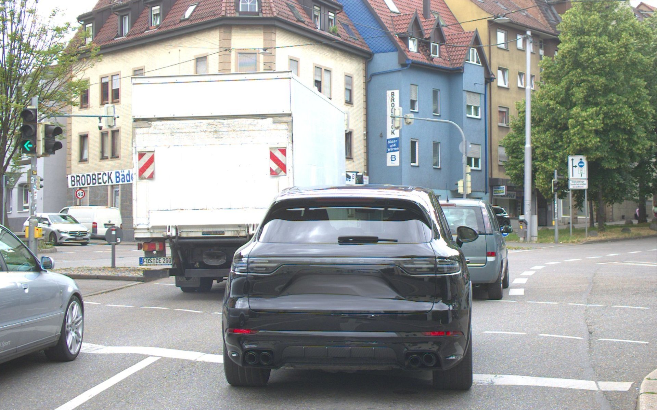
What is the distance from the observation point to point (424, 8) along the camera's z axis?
75259mm

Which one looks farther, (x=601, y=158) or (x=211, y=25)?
(x=211, y=25)

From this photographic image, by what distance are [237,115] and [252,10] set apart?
43.8 meters

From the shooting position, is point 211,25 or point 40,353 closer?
point 40,353

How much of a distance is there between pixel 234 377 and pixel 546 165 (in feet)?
164

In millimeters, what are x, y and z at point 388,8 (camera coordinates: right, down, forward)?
(3744, -11593, 71034)

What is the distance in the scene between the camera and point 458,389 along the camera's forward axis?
8.91 m

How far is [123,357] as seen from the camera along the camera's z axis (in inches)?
439

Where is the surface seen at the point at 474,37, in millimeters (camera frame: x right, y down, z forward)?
(9369, -10315, 74366)

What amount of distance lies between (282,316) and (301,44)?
54706mm

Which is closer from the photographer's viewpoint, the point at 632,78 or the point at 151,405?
the point at 151,405

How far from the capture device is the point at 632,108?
5545 cm

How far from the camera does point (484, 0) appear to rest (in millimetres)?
78994

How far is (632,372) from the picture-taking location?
1051cm

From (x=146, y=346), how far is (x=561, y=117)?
47.2 meters

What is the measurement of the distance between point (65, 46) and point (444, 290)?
121 ft

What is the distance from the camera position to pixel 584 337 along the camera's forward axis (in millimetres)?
13352

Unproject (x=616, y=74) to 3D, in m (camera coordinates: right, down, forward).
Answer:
(13.98, -6.04, 56.43)

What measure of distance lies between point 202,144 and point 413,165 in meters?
52.3

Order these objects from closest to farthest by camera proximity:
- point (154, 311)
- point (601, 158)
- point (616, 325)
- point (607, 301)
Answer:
1. point (616, 325)
2. point (154, 311)
3. point (607, 301)
4. point (601, 158)

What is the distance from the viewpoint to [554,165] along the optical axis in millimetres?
56319

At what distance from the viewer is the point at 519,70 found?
262ft

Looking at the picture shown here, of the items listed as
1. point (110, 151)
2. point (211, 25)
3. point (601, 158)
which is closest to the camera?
point (601, 158)
